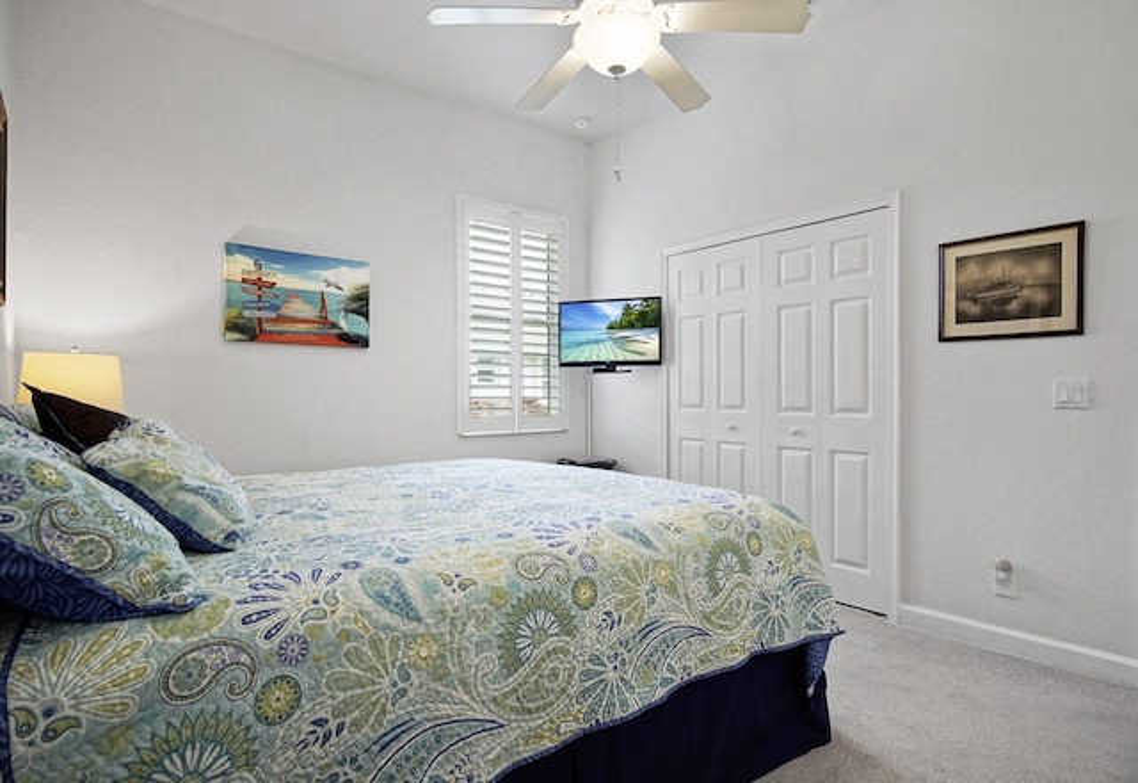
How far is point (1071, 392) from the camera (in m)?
2.55
